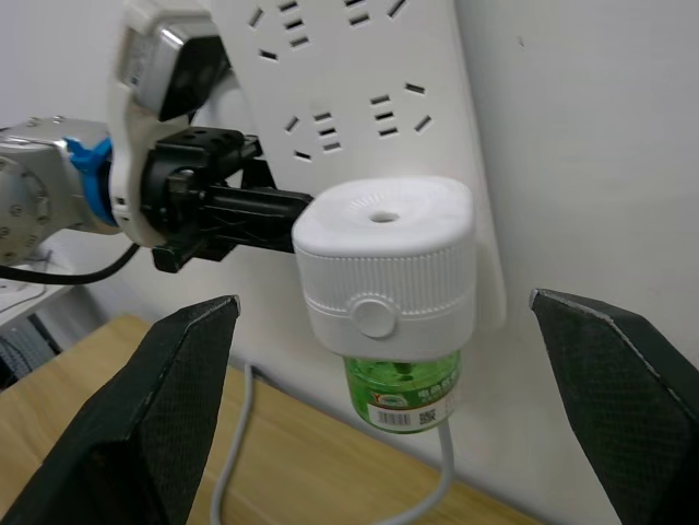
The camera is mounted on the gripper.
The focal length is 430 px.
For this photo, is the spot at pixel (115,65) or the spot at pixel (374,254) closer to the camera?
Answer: the spot at pixel (374,254)
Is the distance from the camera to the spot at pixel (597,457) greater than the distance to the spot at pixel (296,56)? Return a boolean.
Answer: false
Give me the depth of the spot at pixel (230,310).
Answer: 9.9 centimetres
